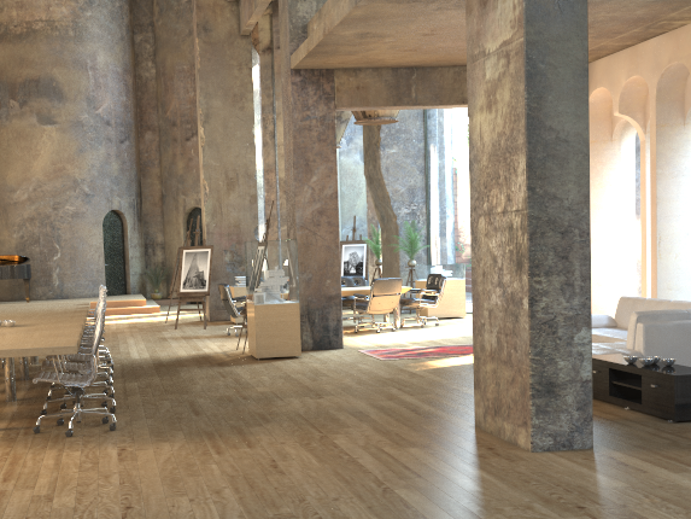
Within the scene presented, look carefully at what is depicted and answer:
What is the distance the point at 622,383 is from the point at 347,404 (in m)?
2.38

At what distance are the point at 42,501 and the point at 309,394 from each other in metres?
4.52

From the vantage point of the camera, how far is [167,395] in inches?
417

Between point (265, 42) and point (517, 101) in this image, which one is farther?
point (265, 42)

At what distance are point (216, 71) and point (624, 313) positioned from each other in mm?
11414

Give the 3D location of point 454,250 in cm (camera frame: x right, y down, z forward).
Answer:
(329, -25, 3299)

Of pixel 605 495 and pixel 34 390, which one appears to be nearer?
pixel 605 495

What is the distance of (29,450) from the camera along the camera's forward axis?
7750 millimetres

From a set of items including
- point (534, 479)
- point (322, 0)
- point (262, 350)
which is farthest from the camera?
point (322, 0)

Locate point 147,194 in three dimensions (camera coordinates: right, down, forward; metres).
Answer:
(-5.51, -1.79, 29.36)

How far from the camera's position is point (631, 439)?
7604 mm

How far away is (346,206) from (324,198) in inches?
625

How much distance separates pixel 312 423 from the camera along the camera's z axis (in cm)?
867

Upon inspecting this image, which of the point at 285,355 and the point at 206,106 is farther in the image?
the point at 206,106

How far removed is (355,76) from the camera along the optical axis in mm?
14847

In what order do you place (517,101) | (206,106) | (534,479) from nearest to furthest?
1. (534,479)
2. (517,101)
3. (206,106)

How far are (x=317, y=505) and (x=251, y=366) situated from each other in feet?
23.6

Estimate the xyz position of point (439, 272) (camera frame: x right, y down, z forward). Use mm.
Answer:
(2596, 378, 29947)

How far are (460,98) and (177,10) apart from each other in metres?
15.2

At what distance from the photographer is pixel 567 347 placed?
7.29m

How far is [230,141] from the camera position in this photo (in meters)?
21.4

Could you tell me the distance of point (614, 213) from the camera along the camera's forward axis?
51.8 feet

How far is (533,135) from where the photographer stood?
7.23 metres
